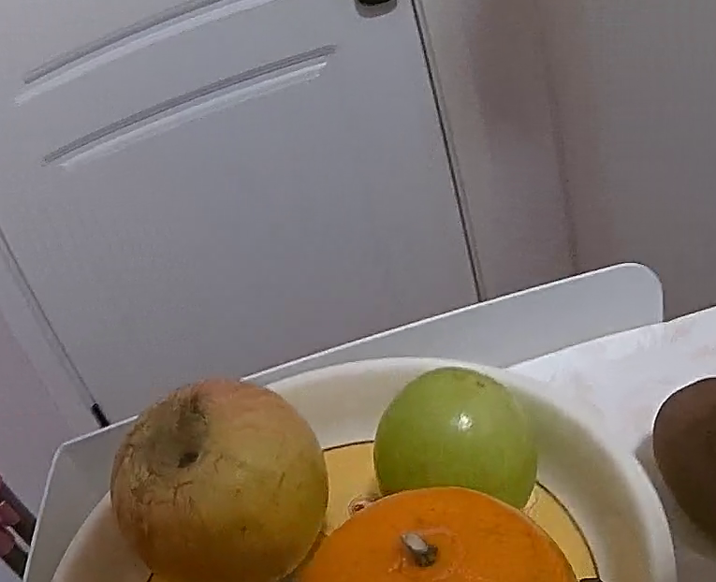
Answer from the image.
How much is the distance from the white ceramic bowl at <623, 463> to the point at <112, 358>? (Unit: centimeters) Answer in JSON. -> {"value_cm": 118.9}
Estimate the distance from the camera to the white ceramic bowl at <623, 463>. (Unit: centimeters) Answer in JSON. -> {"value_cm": 19.7}
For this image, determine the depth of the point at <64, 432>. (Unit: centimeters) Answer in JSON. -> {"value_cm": 126.0}
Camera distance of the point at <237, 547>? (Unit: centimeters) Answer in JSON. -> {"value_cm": 19.5}
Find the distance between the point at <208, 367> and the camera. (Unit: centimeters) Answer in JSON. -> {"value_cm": 129.7}
